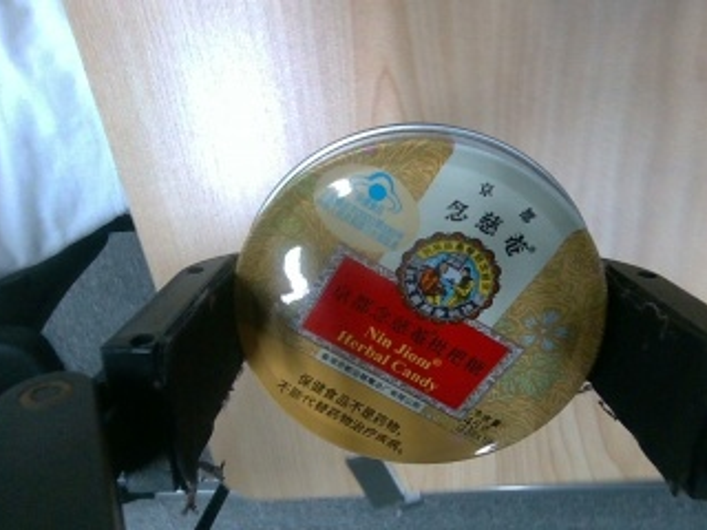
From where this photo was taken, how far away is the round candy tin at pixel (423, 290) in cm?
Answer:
8.3 centimeters
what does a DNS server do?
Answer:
It translates domain names into IP addresses so computers can find each other on a network.
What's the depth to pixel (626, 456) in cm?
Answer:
27.0 centimeters
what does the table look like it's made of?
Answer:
Light wood or wood laminate
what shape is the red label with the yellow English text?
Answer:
Rectangular
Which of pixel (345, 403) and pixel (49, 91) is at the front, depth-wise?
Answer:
pixel (345, 403)
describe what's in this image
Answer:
A black gripper holds a gold, white and red Nin Jiom Herbal Candy container above a light wood-look table, with grey flooring and some white fabric at the edges.
